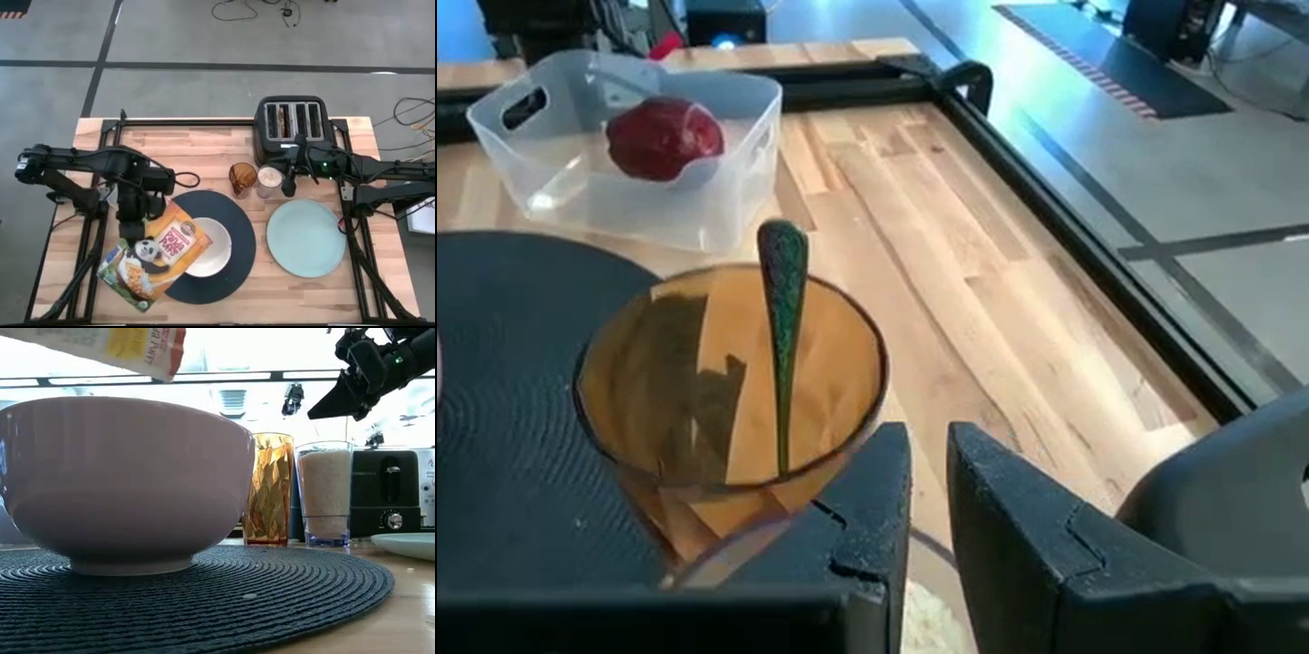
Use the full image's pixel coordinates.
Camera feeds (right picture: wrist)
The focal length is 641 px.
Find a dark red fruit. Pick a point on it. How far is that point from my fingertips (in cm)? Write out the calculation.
Where the fingertips would meet: at (941, 457), depth ≈ 10.9 cm
Dark red fruit: at (664, 137), depth ≈ 47.5 cm
Forward = object depth - fingertip depth = 47.5 - 10.9 = 36.6 cm
Right of the fingertips ≈ -17.1 cm
Down from the fingertips ≈ -17.6 cm
Total distance = sqrt(forward^2 + right^2 + down^2) = sqrt(36.6^2 + (-17.1)^2 + (-17.6)^2) = 44.1 cm
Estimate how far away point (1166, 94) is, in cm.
288.3
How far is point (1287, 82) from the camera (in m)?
3.004
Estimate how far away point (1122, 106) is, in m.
2.754
